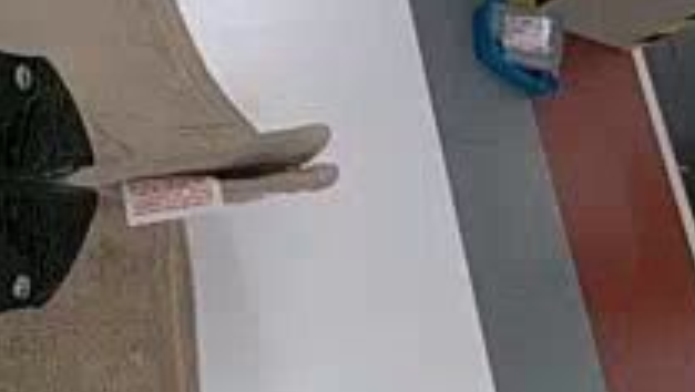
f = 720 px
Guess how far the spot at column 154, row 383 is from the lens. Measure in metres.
around 0.324 metres
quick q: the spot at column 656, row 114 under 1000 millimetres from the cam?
no
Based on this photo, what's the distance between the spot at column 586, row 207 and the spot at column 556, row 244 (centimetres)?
around 25.8 centimetres
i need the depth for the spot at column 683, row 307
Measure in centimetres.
around 251.5 centimetres
